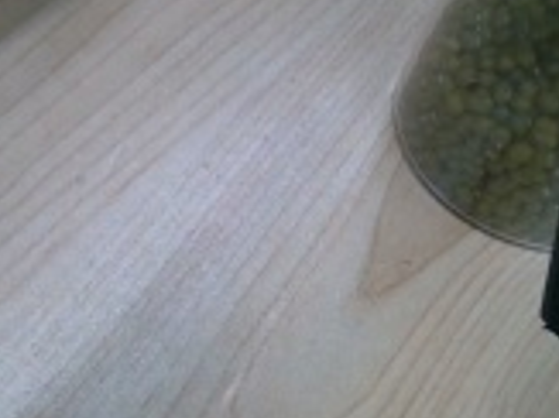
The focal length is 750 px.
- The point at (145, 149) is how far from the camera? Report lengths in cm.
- Approx. 15.9 cm
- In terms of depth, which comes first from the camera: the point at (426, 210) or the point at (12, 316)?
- The point at (12, 316)
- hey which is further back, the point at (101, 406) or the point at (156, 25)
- The point at (156, 25)
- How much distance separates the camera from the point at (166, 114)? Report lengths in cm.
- Approx. 16.3 cm
